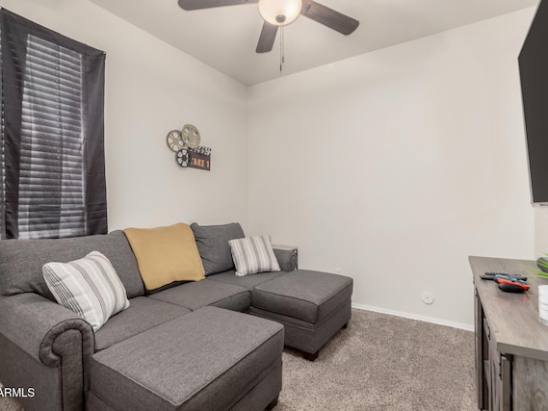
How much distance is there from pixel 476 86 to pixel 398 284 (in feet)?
6.31

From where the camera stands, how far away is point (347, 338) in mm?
2323

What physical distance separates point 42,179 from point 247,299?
5.44 feet

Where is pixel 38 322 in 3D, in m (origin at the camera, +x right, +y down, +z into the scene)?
(-1.02, 0.51, 1.22)

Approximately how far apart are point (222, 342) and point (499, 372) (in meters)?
1.05

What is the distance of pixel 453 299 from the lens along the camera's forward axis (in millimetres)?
2550

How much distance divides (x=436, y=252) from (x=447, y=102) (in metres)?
1.38

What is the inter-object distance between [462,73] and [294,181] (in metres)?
1.92

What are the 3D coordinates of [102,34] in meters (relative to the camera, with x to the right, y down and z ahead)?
(-1.38, -1.38, 2.29)

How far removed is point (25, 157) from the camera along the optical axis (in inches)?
72.1

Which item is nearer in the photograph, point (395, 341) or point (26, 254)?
point (26, 254)

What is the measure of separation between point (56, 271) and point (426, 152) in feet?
9.68

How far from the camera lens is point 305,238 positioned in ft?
11.0

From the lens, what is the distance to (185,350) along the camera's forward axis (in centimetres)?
126

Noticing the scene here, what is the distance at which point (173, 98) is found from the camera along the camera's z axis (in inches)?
112

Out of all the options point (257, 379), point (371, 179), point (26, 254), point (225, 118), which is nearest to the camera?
point (257, 379)

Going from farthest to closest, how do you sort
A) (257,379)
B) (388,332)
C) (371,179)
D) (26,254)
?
(371,179) → (388,332) → (26,254) → (257,379)

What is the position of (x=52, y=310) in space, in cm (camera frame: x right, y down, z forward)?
(-102, 48, 131)

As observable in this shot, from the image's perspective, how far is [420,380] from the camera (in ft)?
5.85

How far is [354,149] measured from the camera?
119 inches

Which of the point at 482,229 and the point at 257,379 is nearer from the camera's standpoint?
the point at 257,379

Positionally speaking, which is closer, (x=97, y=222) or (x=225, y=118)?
(x=97, y=222)

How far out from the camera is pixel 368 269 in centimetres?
296
